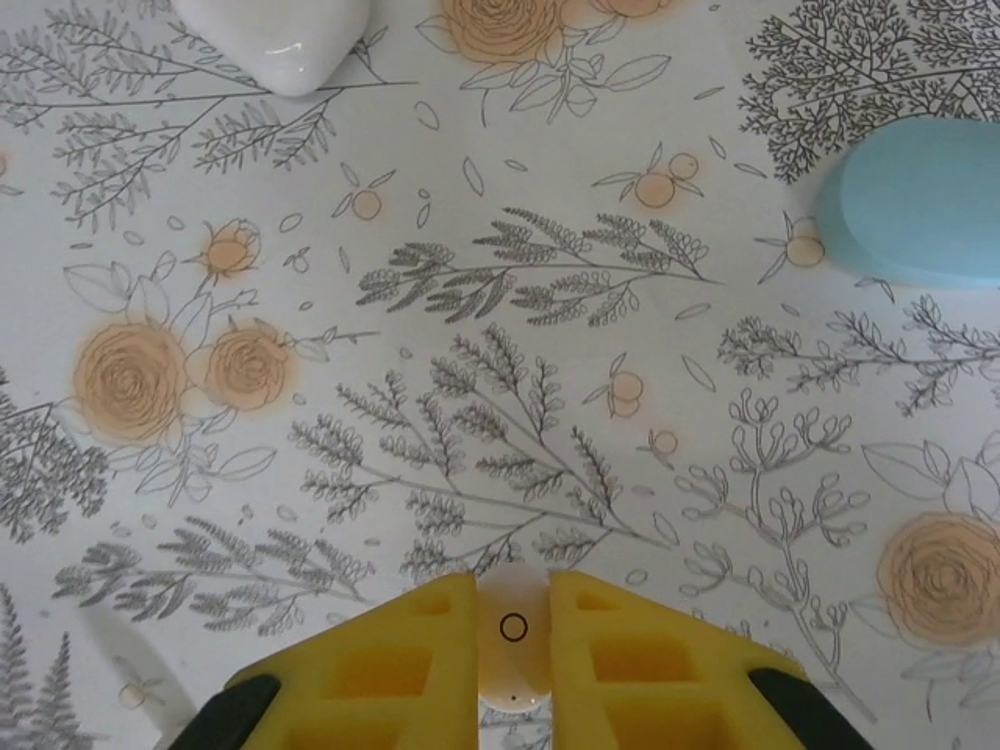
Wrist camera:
<question>Pick the one farther from the gripper's fingertips: the tiny white earbud or the closed white case at column 274, row 38?
[1] the closed white case [2] the tiny white earbud</question>
<answer>[1] the closed white case</answer>
<question>pick left or right: which way must the blue case at column 922, row 205 move to be horizontally centred in the image?
[1] left [2] right</question>
<answer>[1] left</answer>
<question>would the blue case at column 922, row 205 travel farther from the camera or closer to it on its way to the tiny white earbud?
[1] closer [2] farther</question>
<answer>[1] closer</answer>
<question>Quick one: in the image, is the blue case at column 922, row 205 down or up from the tiny white earbud?
[1] up [2] down</question>
<answer>[1] up</answer>
